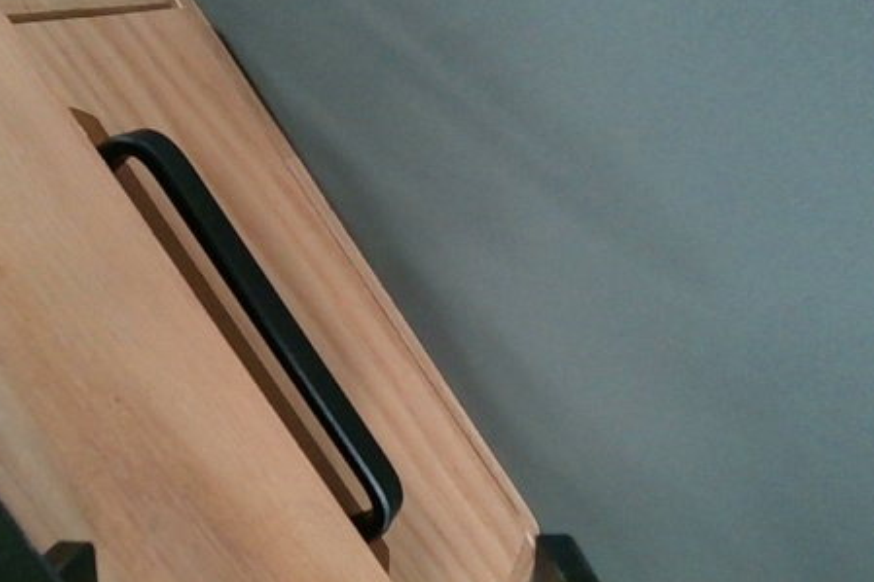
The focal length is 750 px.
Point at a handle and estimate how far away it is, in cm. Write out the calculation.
Position in the image: (145, 145)
Edge pixels: (129, 134), (392, 518)
Apparent size = sqrt((392 - 129)^2 + (518 - 134)^2) = 465 px
True size: about 15.9 cm
Distance = focal length * true size / apparent size = 750 * 15.9 / 465 = 25.6 cm
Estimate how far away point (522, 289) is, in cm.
35.5
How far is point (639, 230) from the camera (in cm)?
32.3
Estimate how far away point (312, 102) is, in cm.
36.6
